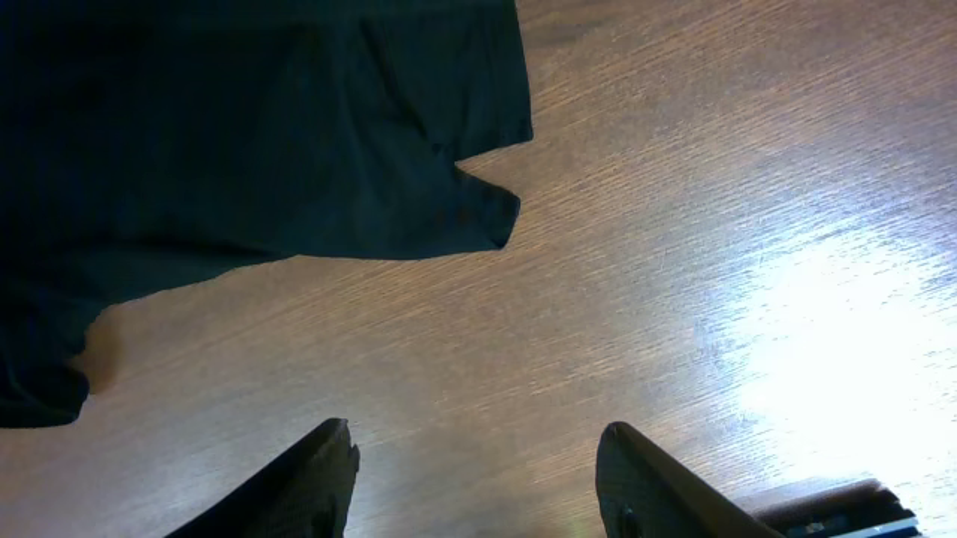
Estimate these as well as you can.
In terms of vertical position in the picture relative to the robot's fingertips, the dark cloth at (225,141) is further up.
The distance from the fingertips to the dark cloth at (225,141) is 266 mm.
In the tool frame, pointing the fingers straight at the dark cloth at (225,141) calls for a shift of 150 mm left and 20 mm up.
